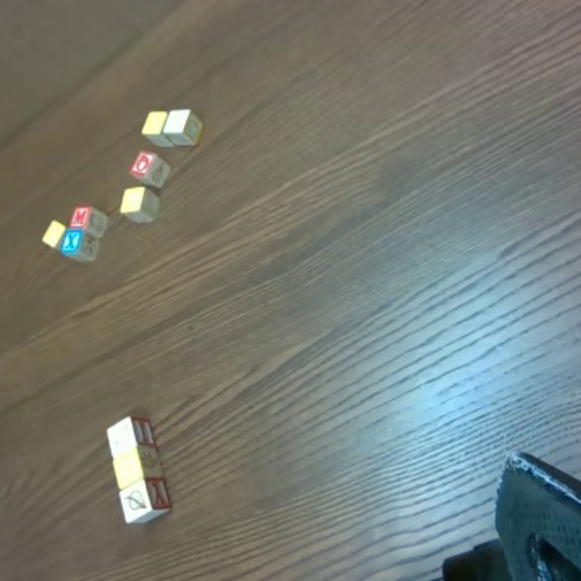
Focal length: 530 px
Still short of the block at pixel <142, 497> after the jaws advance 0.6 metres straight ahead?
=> no
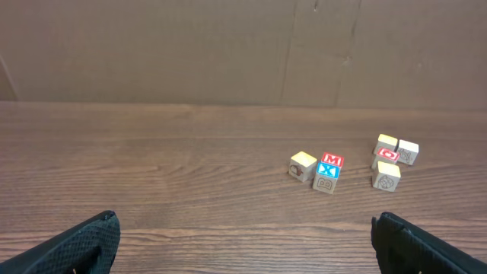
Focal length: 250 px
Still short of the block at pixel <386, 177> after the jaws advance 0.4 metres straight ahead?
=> no
